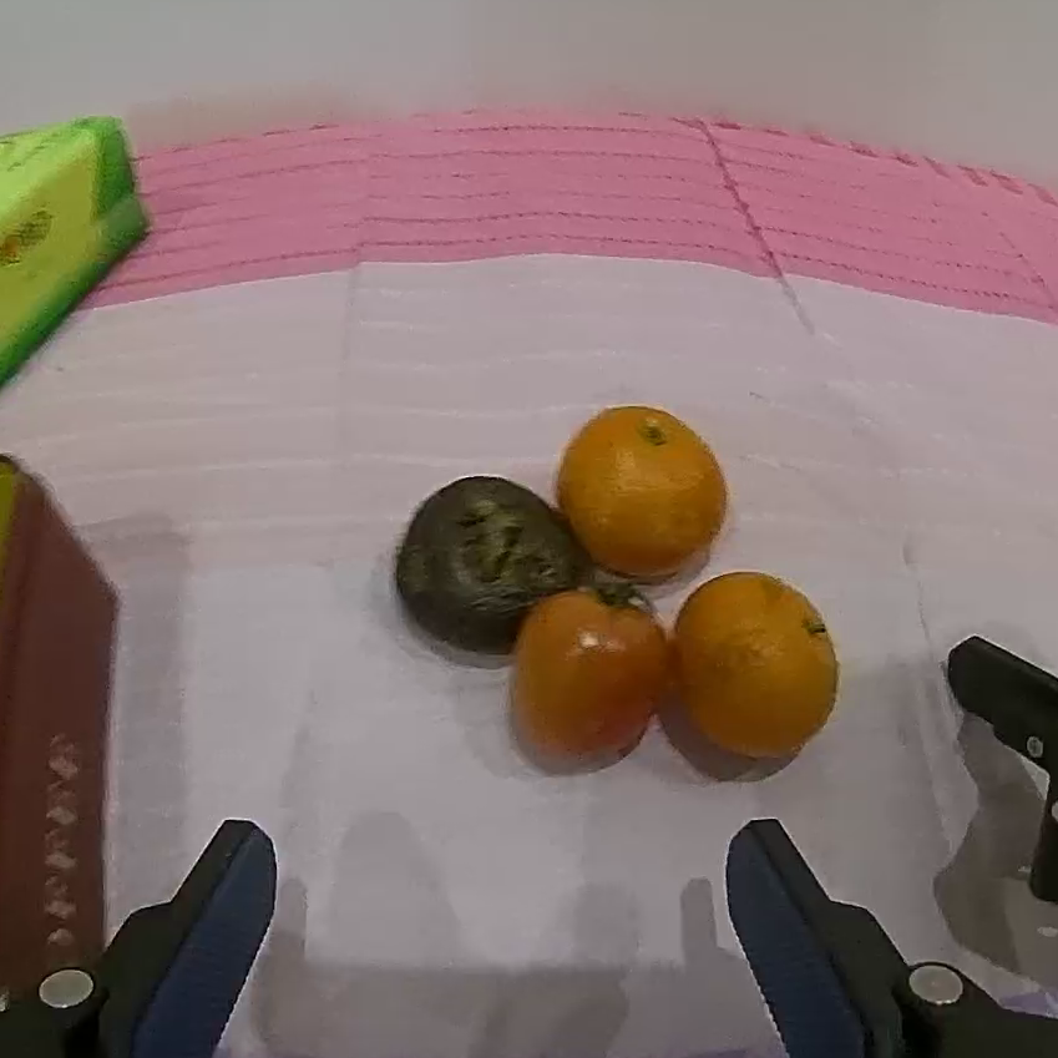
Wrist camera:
Is the orange-red tomato @ column 587, row 652 wider than what fits between fingers that open to 5.9 cm? Format: JSON Answer: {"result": false}
In camera terms, the target is the orange-red tomato @ column 587, row 652: what left/right, up/down and forward/back move should the dark dried fruit @ column 484, row 551 make to get there? Measure in cm. Positive means right and up and forward. Format: JSON Answer: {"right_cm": 2, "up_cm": -2, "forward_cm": -2}
